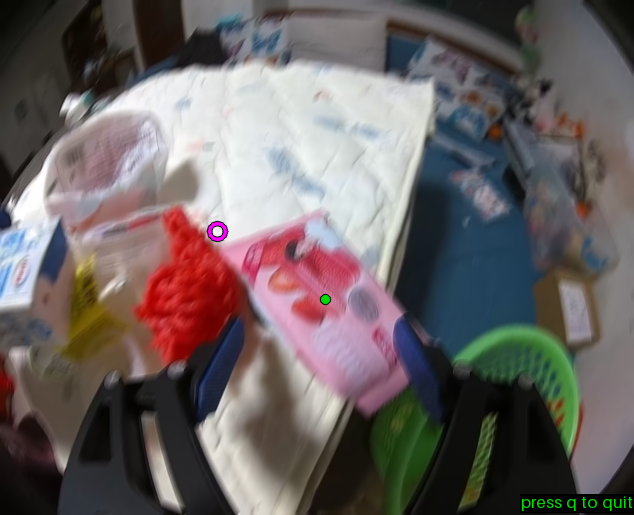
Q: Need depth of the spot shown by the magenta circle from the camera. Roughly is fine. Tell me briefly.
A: The spot shown by the magenta circle sits about 18 cm away.
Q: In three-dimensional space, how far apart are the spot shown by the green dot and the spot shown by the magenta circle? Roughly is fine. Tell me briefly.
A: That's roughly 11 cm.
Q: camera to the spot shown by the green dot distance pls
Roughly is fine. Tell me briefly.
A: The depth is 13 cm.
